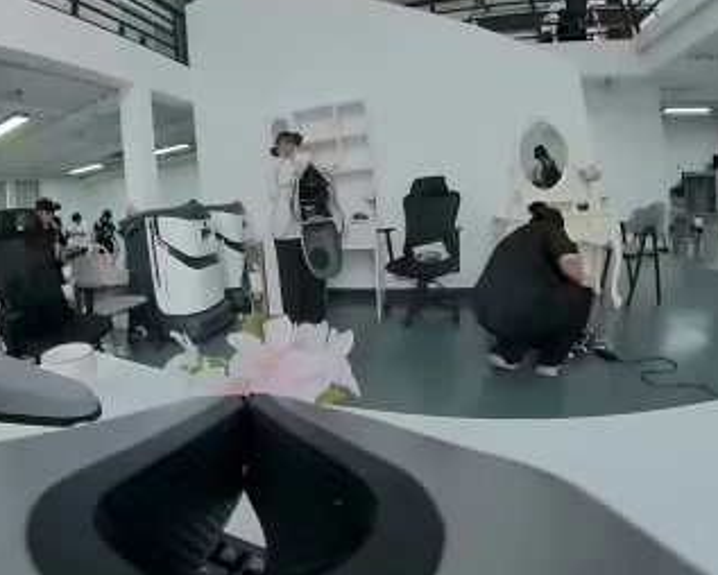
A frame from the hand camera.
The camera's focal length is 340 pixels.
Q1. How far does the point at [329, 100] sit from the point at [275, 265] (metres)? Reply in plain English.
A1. roughly 1.59 metres

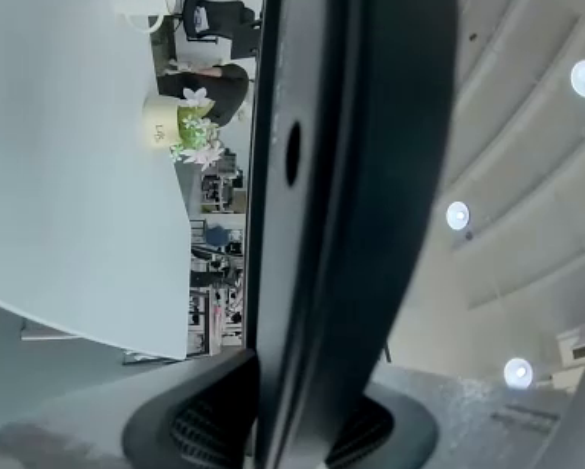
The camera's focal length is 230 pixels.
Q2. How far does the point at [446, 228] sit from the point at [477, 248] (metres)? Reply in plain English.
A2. roughly 0.85 metres

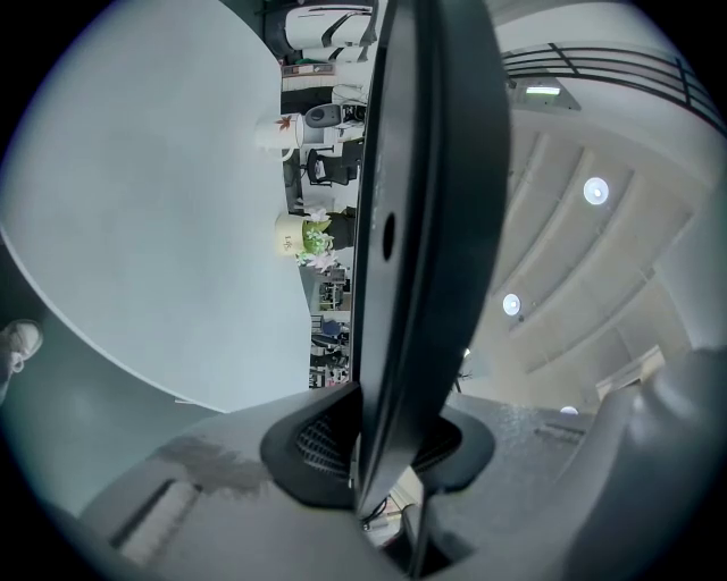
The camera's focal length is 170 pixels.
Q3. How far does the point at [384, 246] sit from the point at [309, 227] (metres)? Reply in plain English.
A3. roughly 0.45 metres

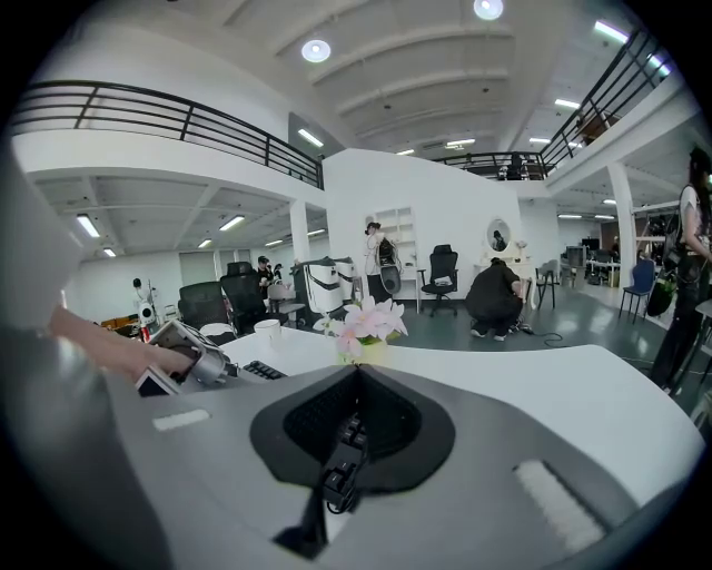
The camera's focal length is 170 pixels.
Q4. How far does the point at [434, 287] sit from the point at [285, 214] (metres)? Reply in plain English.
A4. roughly 3.62 metres

